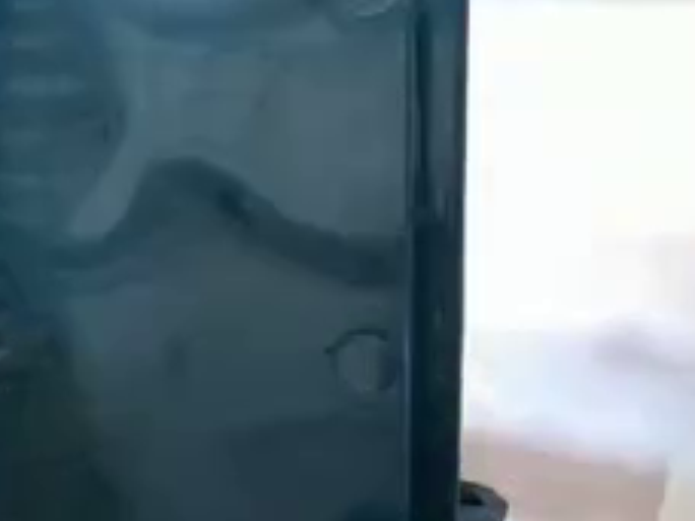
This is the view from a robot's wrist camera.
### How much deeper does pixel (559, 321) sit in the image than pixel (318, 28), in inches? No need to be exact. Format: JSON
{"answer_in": 9}

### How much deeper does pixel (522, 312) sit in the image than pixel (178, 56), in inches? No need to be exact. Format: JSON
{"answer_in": 9}

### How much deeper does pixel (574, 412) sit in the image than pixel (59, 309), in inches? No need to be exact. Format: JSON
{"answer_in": 8}

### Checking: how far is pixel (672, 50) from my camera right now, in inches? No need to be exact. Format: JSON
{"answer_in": 15}

